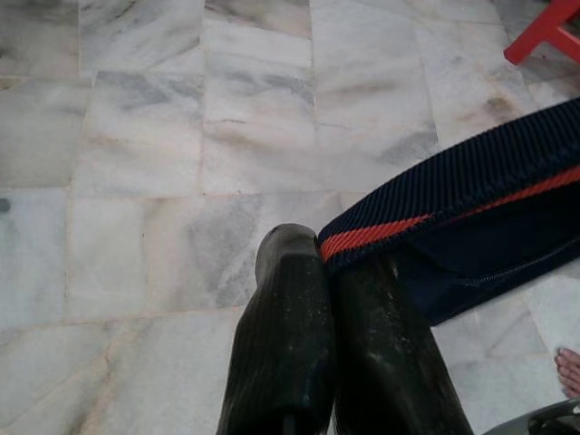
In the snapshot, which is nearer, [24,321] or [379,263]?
[379,263]

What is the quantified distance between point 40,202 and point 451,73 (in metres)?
1.099

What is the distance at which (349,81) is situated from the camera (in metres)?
0.992

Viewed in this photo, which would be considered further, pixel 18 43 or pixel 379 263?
pixel 18 43

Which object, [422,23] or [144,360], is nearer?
[144,360]

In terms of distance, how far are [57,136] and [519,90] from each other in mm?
1241

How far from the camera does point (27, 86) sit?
0.863m

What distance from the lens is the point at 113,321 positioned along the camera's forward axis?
2.265 ft

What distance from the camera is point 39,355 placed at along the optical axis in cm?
65.7

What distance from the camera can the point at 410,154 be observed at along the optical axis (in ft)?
3.037

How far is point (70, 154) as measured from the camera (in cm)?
80.4

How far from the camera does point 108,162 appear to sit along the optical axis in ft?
2.646

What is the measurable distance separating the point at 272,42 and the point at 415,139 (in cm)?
47.6

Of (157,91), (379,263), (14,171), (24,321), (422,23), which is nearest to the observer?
(379,263)

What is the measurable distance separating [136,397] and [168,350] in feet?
0.303

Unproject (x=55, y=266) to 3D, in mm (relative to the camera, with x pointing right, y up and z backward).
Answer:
(-469, -96, -708)

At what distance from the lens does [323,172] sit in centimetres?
86.8

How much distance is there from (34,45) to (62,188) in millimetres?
430

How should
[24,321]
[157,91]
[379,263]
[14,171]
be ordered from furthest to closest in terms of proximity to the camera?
[157,91]
[14,171]
[24,321]
[379,263]

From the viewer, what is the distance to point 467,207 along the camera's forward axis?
63mm

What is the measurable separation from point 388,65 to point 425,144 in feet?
0.882

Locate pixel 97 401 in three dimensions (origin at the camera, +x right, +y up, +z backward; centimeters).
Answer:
(-35.3, -32.5, -64.5)

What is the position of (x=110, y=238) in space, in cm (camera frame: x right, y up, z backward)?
(-37.9, -4.3, -74.2)
